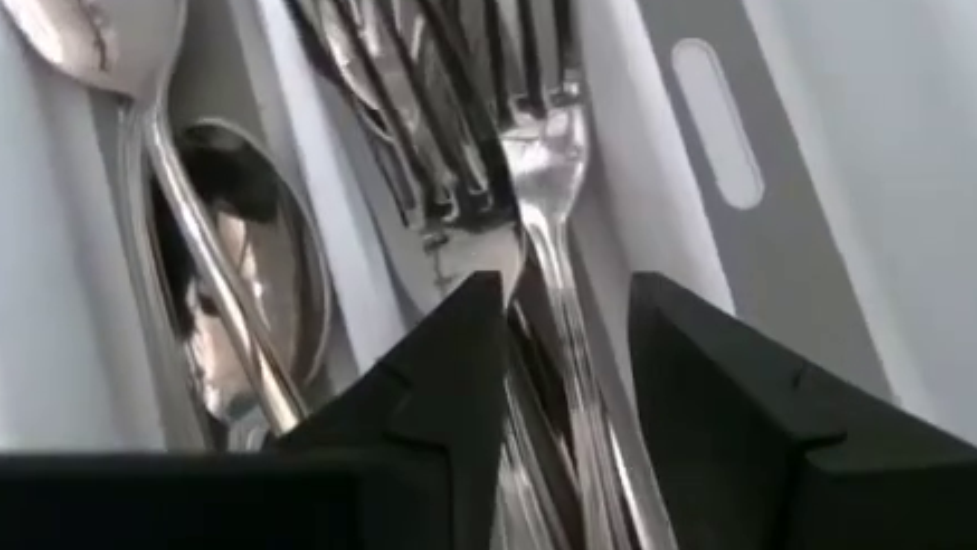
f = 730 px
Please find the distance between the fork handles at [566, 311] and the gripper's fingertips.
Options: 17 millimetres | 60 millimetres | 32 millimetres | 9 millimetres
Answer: 32 millimetres
